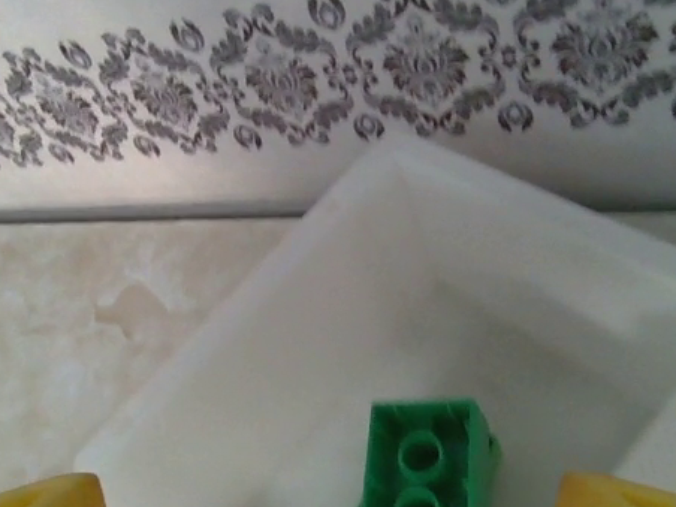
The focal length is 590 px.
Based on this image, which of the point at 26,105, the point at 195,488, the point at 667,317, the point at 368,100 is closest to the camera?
the point at 667,317

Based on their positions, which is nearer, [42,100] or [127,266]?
[42,100]

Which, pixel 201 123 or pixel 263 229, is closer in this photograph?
pixel 201 123

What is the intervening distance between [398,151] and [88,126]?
0.599 ft

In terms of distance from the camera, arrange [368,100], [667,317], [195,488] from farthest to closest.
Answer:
[368,100] → [195,488] → [667,317]

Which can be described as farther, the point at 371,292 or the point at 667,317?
the point at 371,292

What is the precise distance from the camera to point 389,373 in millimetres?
228

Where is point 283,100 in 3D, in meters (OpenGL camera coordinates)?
(-0.023, 0.064, -0.252)

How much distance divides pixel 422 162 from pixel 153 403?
10.7 cm

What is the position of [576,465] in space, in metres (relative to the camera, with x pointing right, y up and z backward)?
(0.079, -0.070, -0.191)

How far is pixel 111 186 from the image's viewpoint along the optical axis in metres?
0.335

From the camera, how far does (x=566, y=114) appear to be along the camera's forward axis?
22.3cm

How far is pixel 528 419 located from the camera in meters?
0.203

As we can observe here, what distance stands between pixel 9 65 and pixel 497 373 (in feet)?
0.836

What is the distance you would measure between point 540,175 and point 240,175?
0.471 ft

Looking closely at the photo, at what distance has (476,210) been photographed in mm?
176

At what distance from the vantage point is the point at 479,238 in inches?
7.36

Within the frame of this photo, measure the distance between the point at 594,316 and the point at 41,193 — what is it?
324mm

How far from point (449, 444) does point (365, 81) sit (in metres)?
0.141

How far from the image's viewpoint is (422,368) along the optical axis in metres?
0.226

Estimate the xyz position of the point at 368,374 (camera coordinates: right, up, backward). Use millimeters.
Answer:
(12, -47, -225)

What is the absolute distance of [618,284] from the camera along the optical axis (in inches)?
5.92

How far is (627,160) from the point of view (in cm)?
23.3
